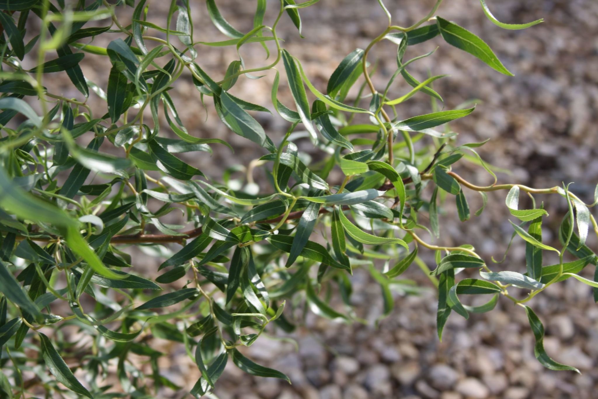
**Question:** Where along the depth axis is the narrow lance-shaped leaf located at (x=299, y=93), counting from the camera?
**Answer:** 576 millimetres.

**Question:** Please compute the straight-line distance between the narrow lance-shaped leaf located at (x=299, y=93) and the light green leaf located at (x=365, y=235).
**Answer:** 122 millimetres.

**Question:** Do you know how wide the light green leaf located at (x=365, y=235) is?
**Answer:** 8 millimetres.

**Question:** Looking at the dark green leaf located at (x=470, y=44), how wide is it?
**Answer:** 14 millimetres.

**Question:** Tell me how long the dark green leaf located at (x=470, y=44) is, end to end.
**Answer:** 72 millimetres.

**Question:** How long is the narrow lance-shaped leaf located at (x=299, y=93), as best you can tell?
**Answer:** 67 millimetres.

